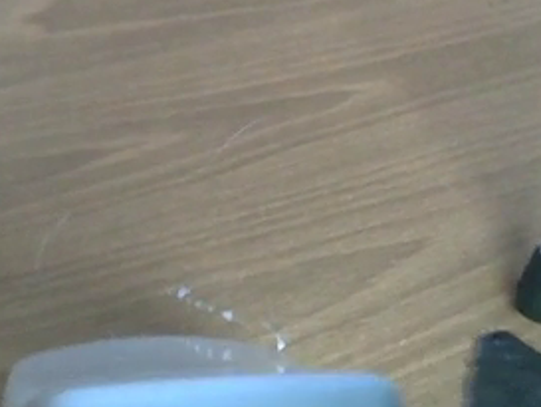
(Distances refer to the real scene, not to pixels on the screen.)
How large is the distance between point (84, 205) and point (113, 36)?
7.9cm

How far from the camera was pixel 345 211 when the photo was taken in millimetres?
315

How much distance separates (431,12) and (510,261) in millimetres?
121

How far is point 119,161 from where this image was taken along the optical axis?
30.4cm

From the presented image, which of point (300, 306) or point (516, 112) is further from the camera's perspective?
point (516, 112)

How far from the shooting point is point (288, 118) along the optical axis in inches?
12.86

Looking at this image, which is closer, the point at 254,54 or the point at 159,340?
the point at 159,340

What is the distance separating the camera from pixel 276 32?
34.3 centimetres

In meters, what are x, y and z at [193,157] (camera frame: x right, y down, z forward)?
(-0.031, -0.018, 0.311)

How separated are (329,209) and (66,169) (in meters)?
0.105

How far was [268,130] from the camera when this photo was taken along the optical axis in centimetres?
32.3

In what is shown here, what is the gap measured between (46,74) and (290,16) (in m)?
0.112

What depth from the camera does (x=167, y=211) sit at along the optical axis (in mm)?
300

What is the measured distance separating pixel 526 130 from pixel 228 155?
0.439ft

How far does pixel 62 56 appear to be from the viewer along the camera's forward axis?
12.48 inches

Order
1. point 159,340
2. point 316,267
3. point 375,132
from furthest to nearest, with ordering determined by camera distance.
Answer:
point 375,132 → point 316,267 → point 159,340

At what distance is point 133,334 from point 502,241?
0.151 metres

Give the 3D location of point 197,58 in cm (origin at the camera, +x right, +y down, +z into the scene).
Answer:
(-3.2, -6.2, 33.0)

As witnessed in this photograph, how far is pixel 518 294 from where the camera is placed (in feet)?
1.002

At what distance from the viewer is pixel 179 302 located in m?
0.288

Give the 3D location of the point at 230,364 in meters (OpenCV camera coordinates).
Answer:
(-0.014, 0.056, 0.283)

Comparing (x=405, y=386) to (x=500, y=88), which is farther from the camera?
(x=500, y=88)

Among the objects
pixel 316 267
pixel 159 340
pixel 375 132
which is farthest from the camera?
pixel 375 132
